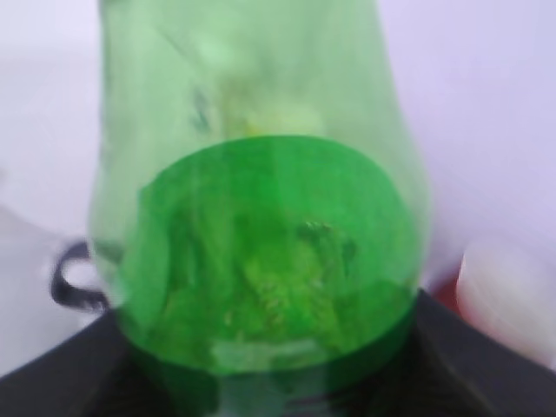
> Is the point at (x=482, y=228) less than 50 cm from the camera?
Yes.
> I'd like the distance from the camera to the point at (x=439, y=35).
Its depth is about 34.6 cm.
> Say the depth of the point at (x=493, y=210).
Maybe 35.8 cm.
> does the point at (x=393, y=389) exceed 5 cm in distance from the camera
Yes.
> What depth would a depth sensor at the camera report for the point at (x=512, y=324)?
Approximately 31.9 cm.
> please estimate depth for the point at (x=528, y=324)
31.1 cm from the camera.
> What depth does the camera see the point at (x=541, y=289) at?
It's 33.1 cm away.
